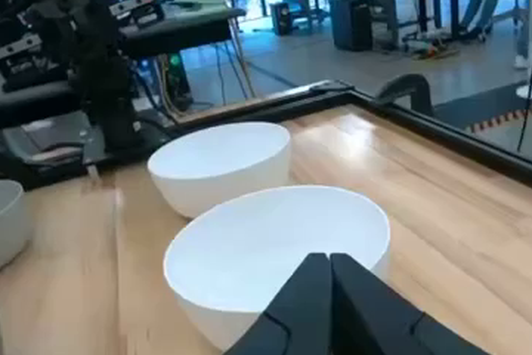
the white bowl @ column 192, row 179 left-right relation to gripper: left
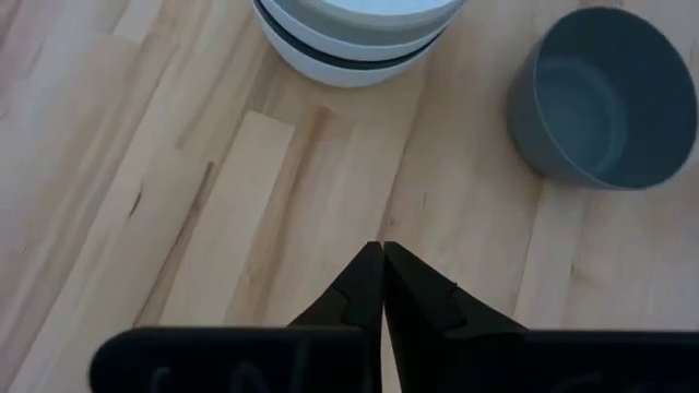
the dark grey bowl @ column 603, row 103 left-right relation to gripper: right
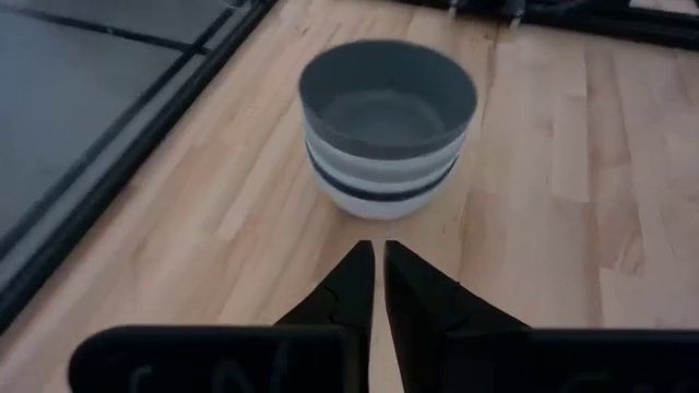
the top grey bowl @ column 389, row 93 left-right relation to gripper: right
